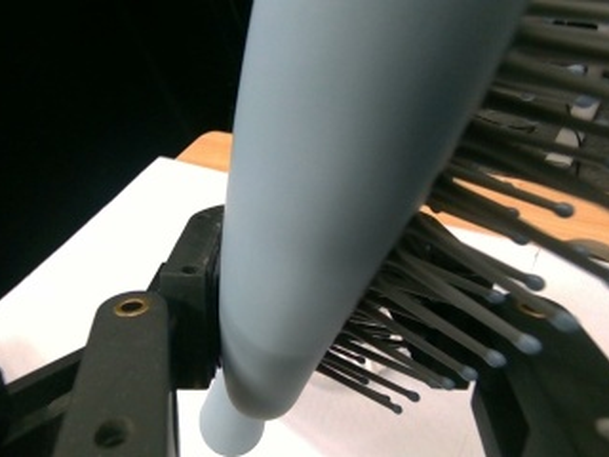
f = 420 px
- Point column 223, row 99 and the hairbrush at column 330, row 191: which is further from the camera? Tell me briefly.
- I'd go with point column 223, row 99.
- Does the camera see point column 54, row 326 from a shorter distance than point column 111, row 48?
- Yes.
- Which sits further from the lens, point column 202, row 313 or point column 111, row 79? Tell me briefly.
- It would be point column 111, row 79.
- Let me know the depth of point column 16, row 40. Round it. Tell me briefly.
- 0.96 m, roughly.
